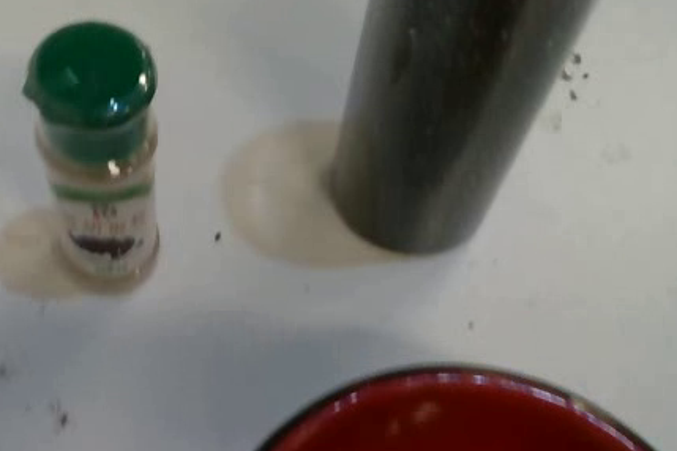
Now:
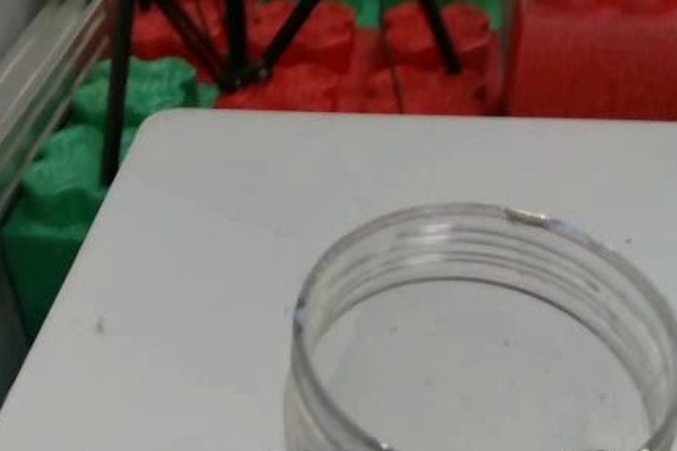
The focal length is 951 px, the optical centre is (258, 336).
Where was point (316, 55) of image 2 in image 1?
out of view
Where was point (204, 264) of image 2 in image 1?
out of view
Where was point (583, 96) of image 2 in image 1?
out of view
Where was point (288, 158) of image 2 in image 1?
out of view
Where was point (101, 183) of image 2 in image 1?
out of view
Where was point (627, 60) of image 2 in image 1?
out of view
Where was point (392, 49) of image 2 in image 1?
out of view
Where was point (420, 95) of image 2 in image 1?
out of view
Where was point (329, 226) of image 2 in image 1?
out of view
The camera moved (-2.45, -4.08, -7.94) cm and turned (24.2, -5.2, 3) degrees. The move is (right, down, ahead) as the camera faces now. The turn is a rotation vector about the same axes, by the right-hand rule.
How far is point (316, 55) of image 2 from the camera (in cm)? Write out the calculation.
Same point in image 1: out of view, so can't triangulate
Depth ≈ 105.9 cm
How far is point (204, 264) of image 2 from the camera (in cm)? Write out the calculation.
Same point in image 1: out of view, so can't triangulate
Depth ≈ 68.7 cm
